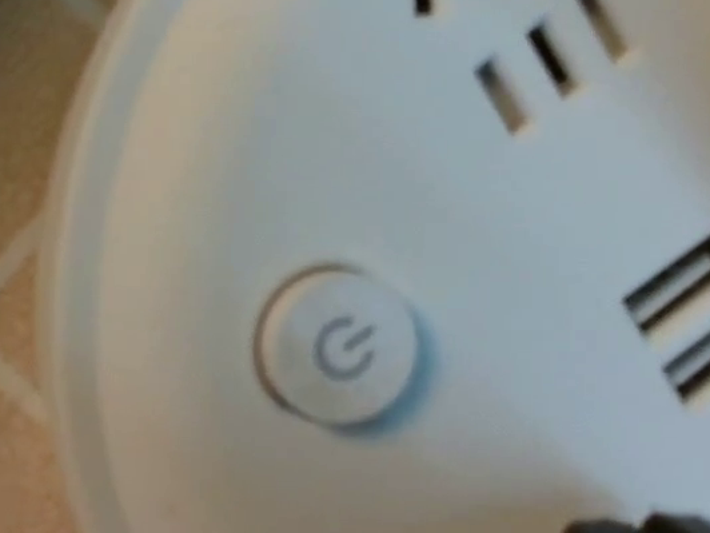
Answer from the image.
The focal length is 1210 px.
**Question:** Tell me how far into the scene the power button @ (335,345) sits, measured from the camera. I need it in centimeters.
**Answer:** about 11.5 cm

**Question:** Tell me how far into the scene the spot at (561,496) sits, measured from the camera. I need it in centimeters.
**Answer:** about 12.5 cm

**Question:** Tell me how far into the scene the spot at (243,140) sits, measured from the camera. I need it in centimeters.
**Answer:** about 11.2 cm

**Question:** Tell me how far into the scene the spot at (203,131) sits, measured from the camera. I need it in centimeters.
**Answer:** about 11.1 cm

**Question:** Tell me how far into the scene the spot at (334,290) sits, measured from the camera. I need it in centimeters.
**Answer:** about 11.5 cm

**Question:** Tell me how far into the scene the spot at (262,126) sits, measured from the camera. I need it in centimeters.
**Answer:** about 11.2 cm

